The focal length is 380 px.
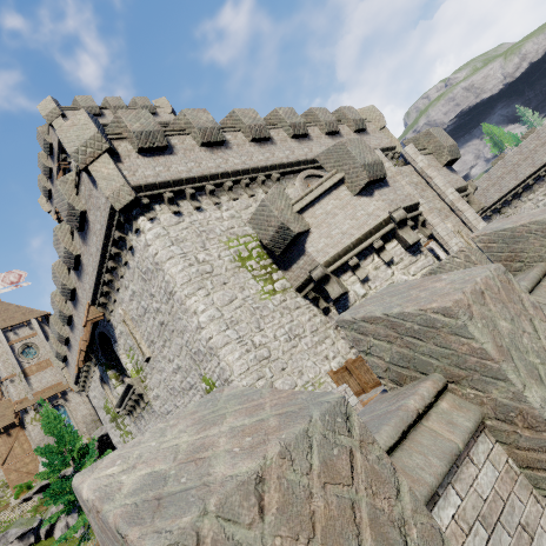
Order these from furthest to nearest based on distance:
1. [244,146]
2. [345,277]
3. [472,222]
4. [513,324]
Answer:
[244,146] > [472,222] > [345,277] > [513,324]

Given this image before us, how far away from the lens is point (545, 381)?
337 centimetres

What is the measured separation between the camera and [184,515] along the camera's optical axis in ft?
4.98

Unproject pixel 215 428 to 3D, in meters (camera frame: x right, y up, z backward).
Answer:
(-0.37, -1.00, -2.32)

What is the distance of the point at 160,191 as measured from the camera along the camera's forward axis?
14.0 meters

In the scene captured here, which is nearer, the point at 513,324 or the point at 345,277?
the point at 513,324

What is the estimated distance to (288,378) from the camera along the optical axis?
12363 mm

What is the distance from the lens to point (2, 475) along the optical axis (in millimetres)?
35452

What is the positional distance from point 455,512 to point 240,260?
12094 mm

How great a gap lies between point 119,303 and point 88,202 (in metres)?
4.61

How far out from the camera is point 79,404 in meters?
37.3

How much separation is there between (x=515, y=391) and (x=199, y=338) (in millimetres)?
10514

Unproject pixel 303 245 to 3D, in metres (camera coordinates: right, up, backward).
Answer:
(1.05, 0.98, -14.06)

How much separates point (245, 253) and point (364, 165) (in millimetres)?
5265

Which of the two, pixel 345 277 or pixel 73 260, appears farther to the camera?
pixel 73 260

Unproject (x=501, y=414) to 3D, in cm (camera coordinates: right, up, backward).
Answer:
(197, -124, -334)

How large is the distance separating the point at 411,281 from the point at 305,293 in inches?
384

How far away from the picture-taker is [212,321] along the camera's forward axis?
12333 millimetres

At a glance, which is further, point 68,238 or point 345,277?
point 68,238

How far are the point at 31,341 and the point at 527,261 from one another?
44808mm

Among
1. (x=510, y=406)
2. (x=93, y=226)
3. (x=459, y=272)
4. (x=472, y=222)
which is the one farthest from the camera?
(x=472, y=222)

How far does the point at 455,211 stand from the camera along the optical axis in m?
17.0

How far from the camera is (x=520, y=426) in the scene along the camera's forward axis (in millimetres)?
3263
